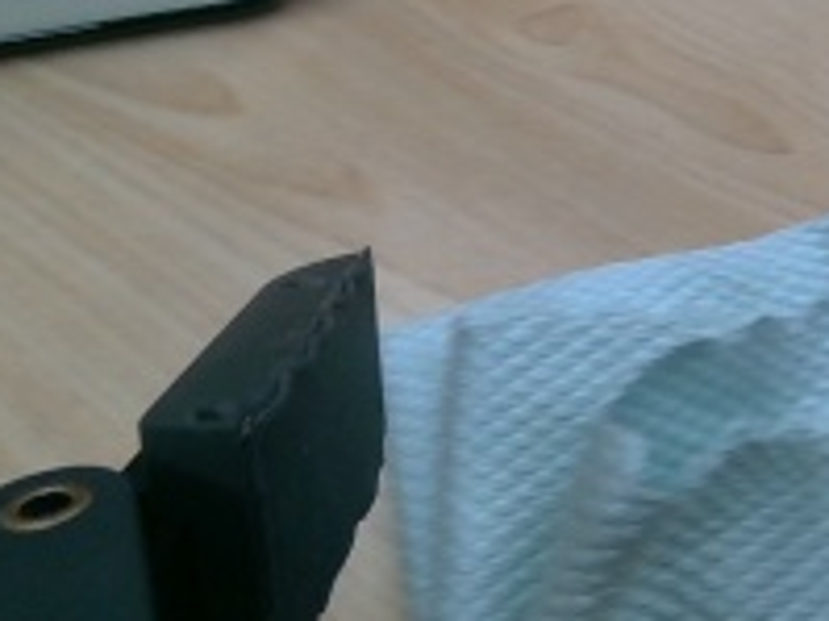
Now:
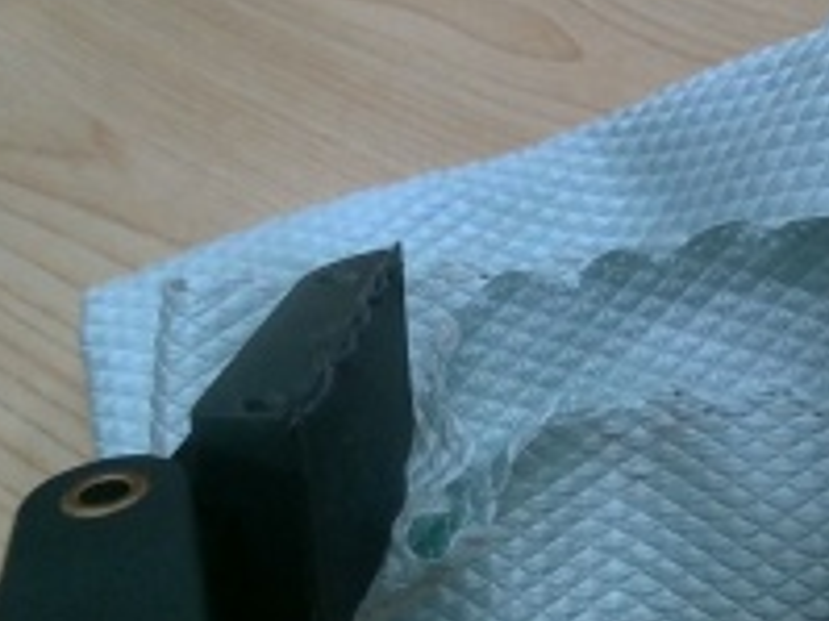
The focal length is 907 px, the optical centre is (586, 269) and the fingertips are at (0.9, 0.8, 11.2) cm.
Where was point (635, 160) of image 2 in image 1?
out of view
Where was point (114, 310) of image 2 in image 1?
[407, 345]
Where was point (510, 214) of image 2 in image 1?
[743, 291]
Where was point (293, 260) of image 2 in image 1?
[564, 314]
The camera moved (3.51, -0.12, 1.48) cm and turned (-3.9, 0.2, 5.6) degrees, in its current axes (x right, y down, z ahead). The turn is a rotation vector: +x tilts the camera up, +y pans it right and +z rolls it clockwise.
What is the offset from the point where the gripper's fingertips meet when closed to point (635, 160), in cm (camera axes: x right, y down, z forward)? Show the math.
Match in image 1: out of view, so can't triangulate
Depth by eye ≈ 11.9 cm
Right of the camera = (x - centre x) * depth / focal length = (635 - 586) * 11.9 / 907 = 0.6 cm
Down from the camera = (y - centre y) * depth / focal length = (160 - 269) * 11.9 / 907 = -1.4 cm
Offset = (right, down, depth) - fingertips = (0.6, -1.4, 11.9) - (0.9, 0.8, 11.2) = (-0.3, -2.2, 0.7) cm
Would the fingertips close on that exact spot? no
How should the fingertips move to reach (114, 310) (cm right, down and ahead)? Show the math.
Match in image 1: (407, 345)
Lens distortion: small
Corrected for the turn = (407, 345) rotated by (3.9, -0.2, -5.6) degrees = (410, 300)
Parallax in x = 410 - 114 = 296 px
Pixels from centre = 410 - 586 = -176 px
Depth = (focal length * move right - pixels from centre * move ahead) / parallax = (907 * 3.51 - (-176) * 1.48) / 296 = (3183.57 - (-260.48)) / 296 = 3444.05 / 296 = 11.6 cm
Right of the camera = (x - centre x) * depth / focal length = (114 - 586) * 11.6 / 907 = -6.0 cm
Down from the camera = (y - centre y) * depth / focal length = (310 - 269) * 11.6 / 907 = 0.5 cm
Offset = (right, down, depth) - fingertips = (-6.0, 0.5, 11.6) - (0.9, 0.8, 11.2) = (-6.9, -0.3, 0.4) cm
Would the fingertips close on that exact spot? no
